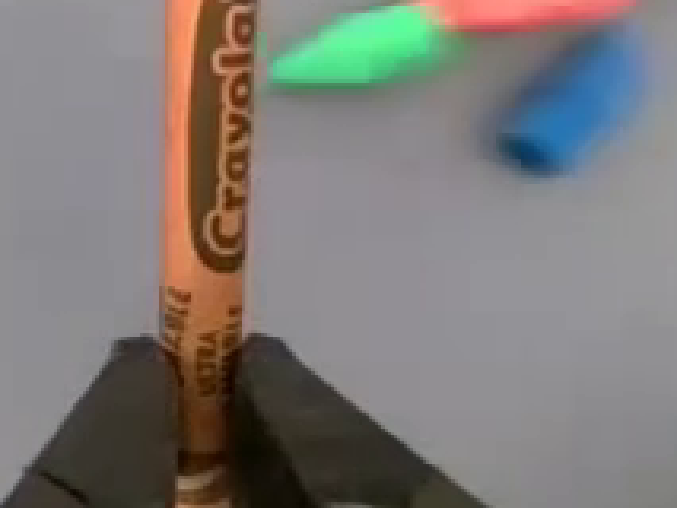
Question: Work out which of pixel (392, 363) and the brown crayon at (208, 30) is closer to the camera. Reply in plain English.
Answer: The closer one is the brown crayon at (208, 30).

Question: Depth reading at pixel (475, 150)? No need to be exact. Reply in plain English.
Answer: It's about 16 centimetres away.

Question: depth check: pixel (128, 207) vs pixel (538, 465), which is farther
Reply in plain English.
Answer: My answer is pixel (538, 465).

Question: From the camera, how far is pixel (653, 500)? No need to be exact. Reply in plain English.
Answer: Somewhere near 18 centimetres.

